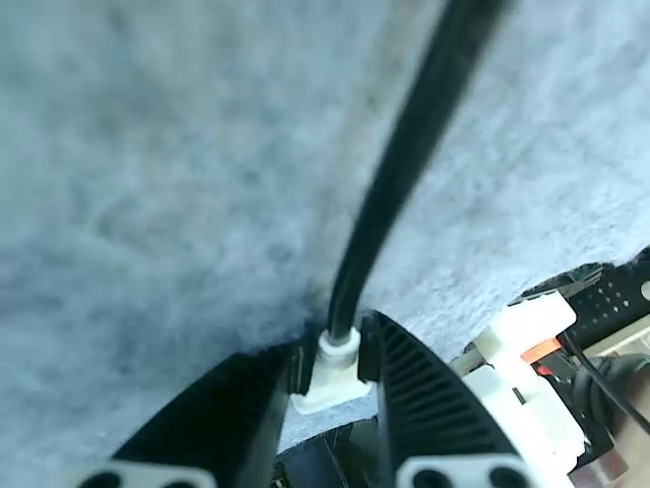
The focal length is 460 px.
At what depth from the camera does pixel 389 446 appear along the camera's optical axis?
8.3 centimetres

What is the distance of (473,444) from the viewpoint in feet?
0.267

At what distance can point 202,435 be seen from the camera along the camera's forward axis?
8.4 cm

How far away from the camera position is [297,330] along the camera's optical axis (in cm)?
11.2

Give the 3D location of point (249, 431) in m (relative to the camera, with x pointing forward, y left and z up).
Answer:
(0.087, 0.017, -0.035)

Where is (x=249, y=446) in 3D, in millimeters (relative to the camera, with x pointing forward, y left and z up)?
(84, 16, -37)

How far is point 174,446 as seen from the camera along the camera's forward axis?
0.080 m

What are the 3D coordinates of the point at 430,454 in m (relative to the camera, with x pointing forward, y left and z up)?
(0.080, -0.016, -0.037)

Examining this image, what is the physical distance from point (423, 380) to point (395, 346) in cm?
1.3

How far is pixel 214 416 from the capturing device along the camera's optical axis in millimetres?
89

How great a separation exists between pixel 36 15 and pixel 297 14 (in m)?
0.022

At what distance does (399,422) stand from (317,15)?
0.237 feet

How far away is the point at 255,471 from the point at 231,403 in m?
0.014

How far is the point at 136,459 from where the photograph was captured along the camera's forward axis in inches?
3.02

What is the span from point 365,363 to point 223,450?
0.039 meters

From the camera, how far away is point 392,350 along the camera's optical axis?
0.107 meters

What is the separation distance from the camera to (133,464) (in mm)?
75
